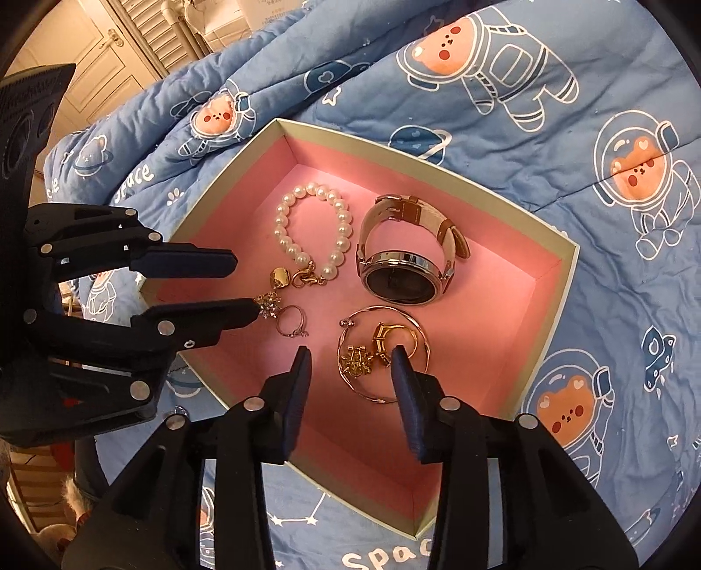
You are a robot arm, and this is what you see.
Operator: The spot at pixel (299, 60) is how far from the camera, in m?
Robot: 0.148 m.
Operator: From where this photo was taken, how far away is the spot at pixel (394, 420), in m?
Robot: 0.129 m.
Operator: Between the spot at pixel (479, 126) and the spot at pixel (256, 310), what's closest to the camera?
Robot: The spot at pixel (256, 310).
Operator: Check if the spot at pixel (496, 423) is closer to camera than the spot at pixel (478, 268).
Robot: Yep.
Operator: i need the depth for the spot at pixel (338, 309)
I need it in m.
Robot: 0.155 m.
